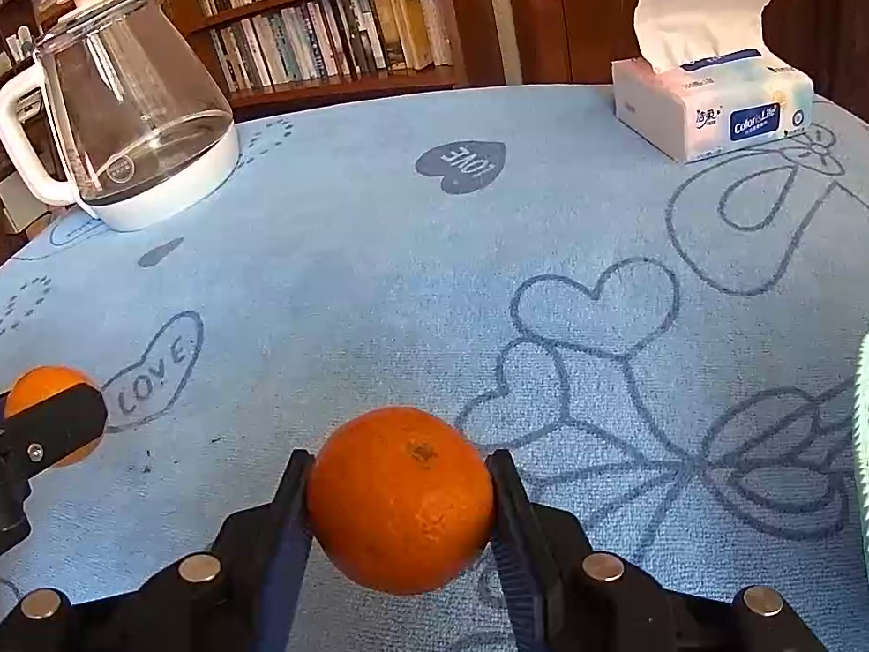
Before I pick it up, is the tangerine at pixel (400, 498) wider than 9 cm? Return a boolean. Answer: False
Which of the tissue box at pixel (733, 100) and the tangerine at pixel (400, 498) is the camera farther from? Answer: The tissue box.
